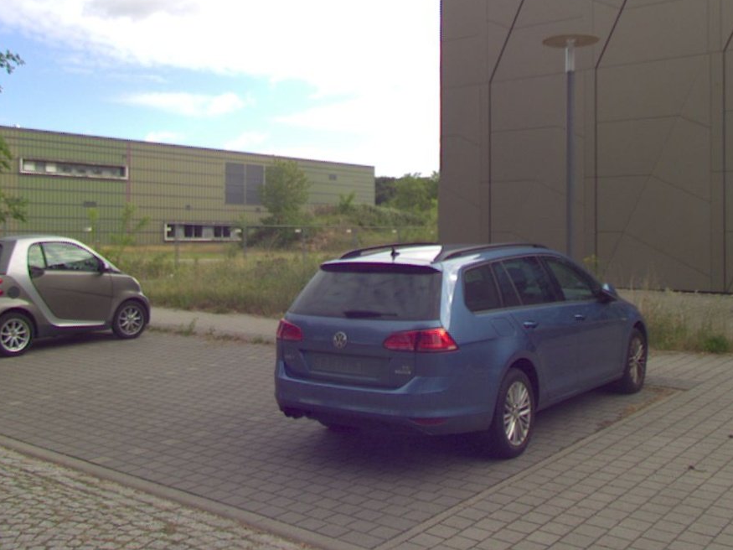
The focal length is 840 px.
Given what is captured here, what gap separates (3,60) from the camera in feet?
45.5

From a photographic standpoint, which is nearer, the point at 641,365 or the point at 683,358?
the point at 641,365

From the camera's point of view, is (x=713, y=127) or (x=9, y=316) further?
(x=713, y=127)

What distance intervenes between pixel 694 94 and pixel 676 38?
1.25 m

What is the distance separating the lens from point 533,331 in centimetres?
629

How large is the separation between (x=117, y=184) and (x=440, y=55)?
60.4 meters

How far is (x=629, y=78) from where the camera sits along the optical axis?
18562mm

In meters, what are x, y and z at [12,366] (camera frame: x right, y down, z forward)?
(-4.50, 1.13, 10.51)

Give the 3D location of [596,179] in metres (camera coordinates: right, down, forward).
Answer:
(5.22, -2.14, 19.20)

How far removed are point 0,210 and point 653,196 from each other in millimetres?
13246

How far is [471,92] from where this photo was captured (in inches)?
829

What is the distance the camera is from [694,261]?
702 inches

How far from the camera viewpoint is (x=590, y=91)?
1908 cm

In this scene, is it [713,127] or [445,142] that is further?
[445,142]

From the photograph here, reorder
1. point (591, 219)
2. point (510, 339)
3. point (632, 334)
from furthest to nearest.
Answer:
point (591, 219)
point (632, 334)
point (510, 339)

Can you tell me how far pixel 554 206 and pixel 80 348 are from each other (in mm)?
11907

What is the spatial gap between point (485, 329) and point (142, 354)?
6520mm

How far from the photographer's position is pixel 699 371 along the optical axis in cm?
939

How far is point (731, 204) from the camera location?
17.4 m

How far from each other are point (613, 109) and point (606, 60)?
1088mm

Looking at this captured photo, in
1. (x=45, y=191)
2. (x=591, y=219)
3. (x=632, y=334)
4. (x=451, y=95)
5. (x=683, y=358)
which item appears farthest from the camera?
(x=45, y=191)

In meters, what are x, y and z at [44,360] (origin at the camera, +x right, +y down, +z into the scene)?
(-4.22, 1.09, 10.86)

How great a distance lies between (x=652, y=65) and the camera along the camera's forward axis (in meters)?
18.2
